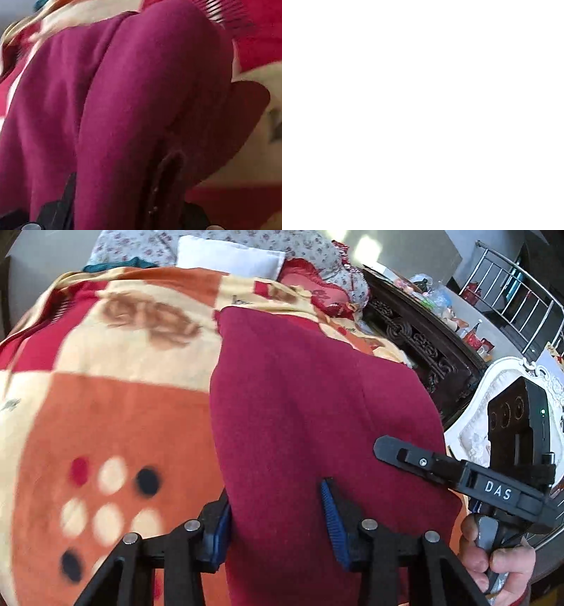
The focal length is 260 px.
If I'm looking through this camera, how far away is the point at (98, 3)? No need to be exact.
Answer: 473 mm.
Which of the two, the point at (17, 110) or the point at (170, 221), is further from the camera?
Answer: The point at (17, 110).
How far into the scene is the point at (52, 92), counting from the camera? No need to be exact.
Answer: 179 mm.
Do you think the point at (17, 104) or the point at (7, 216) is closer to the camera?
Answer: The point at (7, 216).
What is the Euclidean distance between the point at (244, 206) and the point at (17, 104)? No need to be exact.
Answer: 192 mm.
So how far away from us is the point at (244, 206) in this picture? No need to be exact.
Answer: 179 mm.
